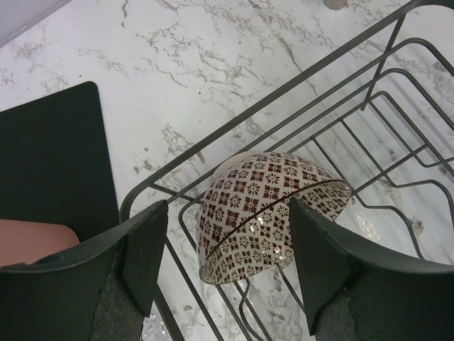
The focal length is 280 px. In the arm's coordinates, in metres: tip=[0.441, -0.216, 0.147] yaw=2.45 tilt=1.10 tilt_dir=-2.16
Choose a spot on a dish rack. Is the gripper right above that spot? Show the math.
Dish rack: at (428, 145)
Going straight down, the gripper lands at: (229, 207)
Error right in the picture ≈ 0.164 m
Error up in the picture ≈ 0.063 m
Picture right, in the arm's axes = (cos(yaw), sin(yaw)) = (cos(2.45), sin(2.45)) = (-0.770, 0.638)
Picture up, in the arm's axes = (-sin(yaw), cos(yaw)) = (-0.638, -0.770)
Move = error right × picture right + error up × picture up = 0.164 × (-0.770, 0.638) + 0.063 × (-0.638, -0.770) = (-0.166, 0.056) m
Goal = tip + move = (0.441, -0.216) + (-0.166, 0.056) = (0.275, -0.160) m
Distance to move = √((-0.166)² + 0.056²) = 0.175 m
Lined up (within 0.02 m)? 0.175 ≥ 0.02, so no
